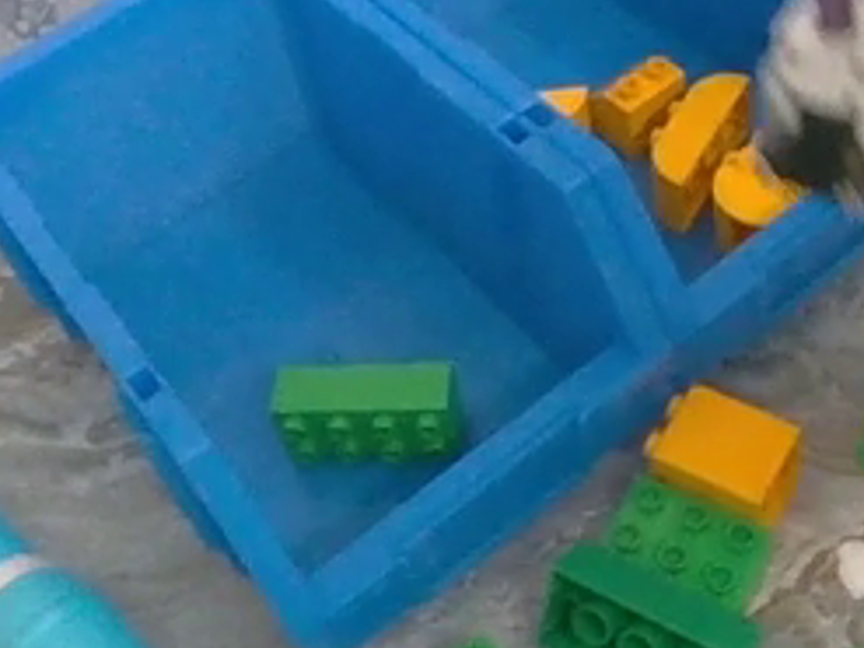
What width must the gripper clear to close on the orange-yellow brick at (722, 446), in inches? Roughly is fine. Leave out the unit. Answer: 2
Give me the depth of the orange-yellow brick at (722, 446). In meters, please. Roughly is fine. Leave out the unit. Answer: 0.45
